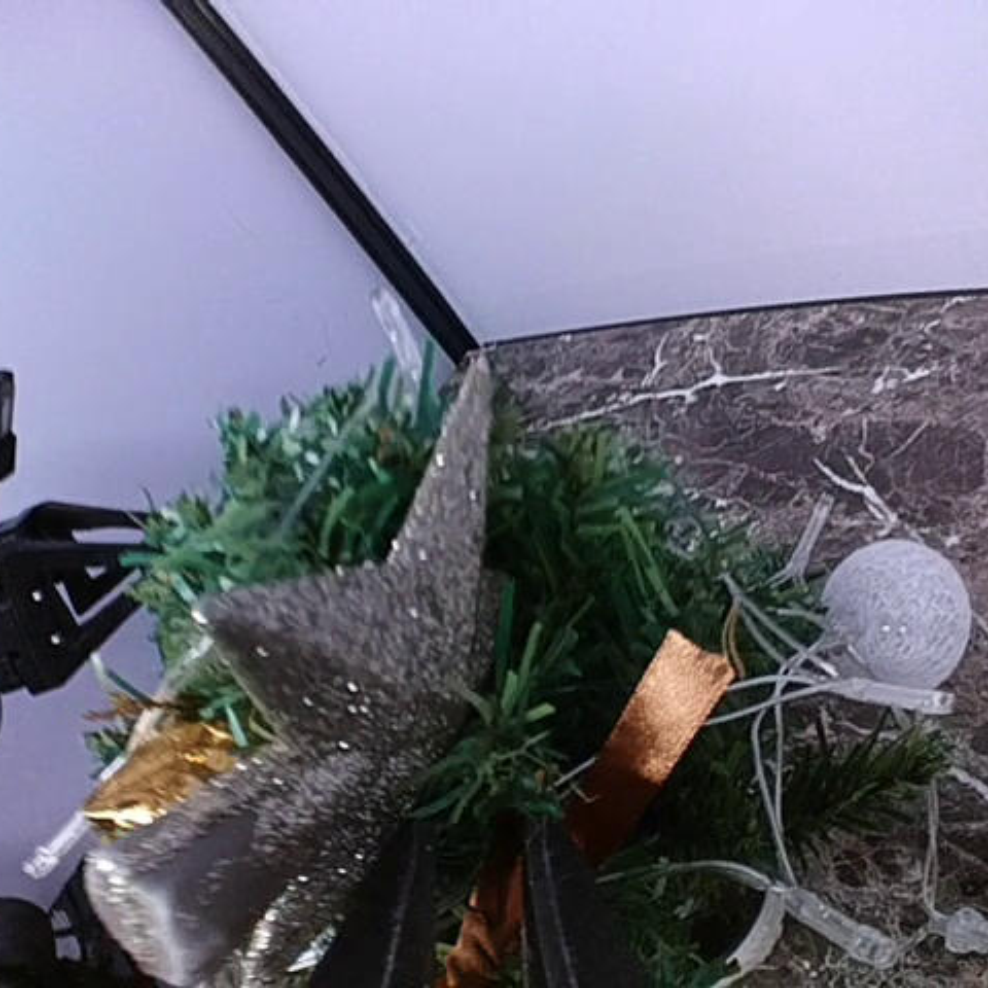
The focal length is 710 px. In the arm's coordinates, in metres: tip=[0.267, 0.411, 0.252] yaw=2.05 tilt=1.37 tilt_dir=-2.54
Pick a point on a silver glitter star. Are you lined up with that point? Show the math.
Silver glitter star: pixel (353, 661)
Where the gripper would land if lowered vertically: (492, 860)
Error right in the picture ~ 0.002 m
Error up in the picture ~ 0.014 m
Picture right, in the arm's axes = (cos(yaw), sin(yaw)) = (cos(2.05), sin(2.05)) = (-0.461, 0.887)
Picture up, in the arm's axes = (-sin(yaw), cos(yaw)) = (-0.887, -0.461)
Move = error right * picture right + error up * picture up = 0.002 * (-0.461, 0.887) + 0.014 * (-0.887, -0.461) = (-0.013, -0.005) m
New position = tip + move = (0.267, 0.411) + (-0.013, -0.005) = (0.254, 0.406) m
Length of the move = sqrt((-0.013)**2 + (-0.005)**2) = 0.014 m
Lined up (within 0.02 m)? 0.014 < 0.02, so yes
